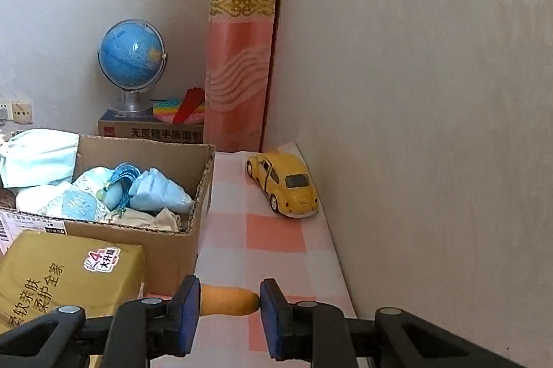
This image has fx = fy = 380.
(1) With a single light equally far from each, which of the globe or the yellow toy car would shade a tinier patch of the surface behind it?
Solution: The yellow toy car.
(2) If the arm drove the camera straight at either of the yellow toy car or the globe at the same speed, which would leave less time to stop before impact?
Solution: The yellow toy car.
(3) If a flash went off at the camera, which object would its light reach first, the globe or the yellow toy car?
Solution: The yellow toy car.
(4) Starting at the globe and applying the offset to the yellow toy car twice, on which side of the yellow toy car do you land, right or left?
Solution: Right.
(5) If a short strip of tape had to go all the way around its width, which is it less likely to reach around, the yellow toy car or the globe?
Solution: The globe.
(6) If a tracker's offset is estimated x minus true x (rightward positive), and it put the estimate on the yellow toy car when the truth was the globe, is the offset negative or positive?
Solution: Positive.
